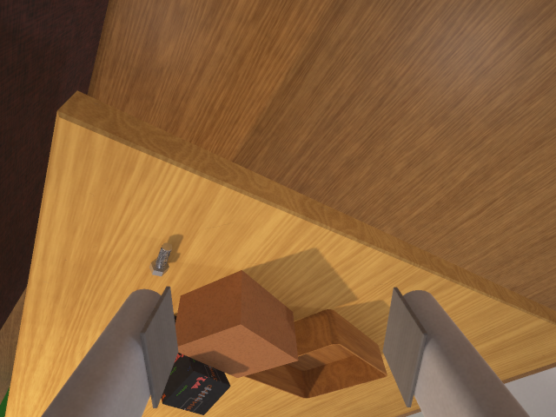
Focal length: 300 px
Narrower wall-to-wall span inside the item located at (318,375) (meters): 0.119 meters
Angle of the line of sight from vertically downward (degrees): 44°
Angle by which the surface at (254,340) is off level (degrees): 0°
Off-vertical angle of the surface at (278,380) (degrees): 0°
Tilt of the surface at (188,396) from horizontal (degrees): 31°
